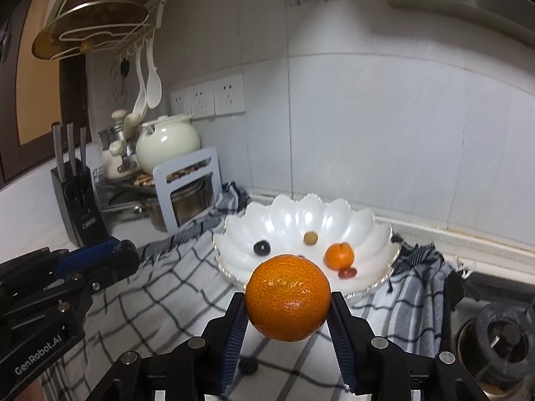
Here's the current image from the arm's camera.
(1) To focus on the dark cherry at pixel <261, 248> instead of the mandarin at pixel <287, 291>, should a photographer set the lens nearer or farther?
Solution: farther
(2) Pulled directly away from the camera, would the dark cherry at pixel <261, 248> lead the way ahead of the mandarin at pixel <287, 291>?
Solution: yes
